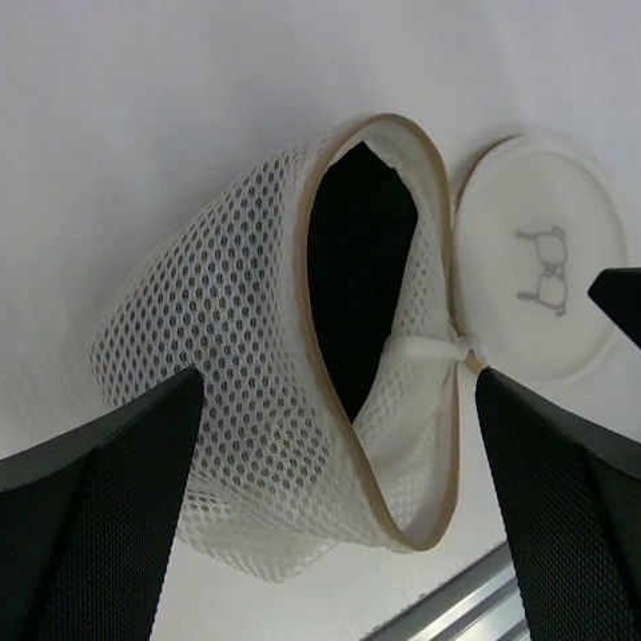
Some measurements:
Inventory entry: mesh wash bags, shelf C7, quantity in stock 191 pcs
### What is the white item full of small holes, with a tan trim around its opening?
It is a mesh bag, like one used for laundry.

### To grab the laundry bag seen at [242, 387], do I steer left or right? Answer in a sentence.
For the laundry bag seen at [242, 387], it's left.

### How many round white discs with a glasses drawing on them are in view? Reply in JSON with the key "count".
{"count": 1}

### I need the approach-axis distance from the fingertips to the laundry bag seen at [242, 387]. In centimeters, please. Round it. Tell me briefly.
1 centimetre ahead.

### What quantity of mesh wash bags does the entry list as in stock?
191 pcs

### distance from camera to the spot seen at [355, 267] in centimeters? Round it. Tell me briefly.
Somewhere near 22 centimetres.

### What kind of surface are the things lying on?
A plain, whitish surface

